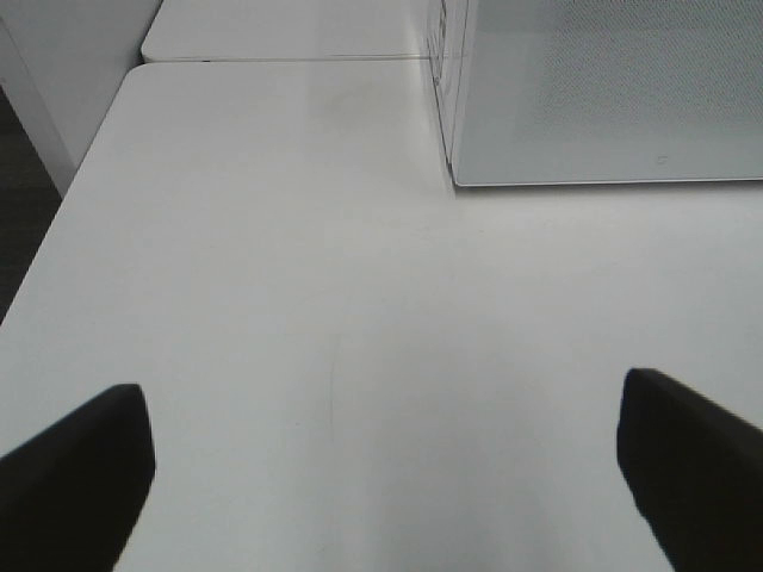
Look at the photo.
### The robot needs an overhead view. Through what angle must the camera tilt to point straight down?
40 degrees

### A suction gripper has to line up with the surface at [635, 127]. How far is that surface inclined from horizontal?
89 degrees

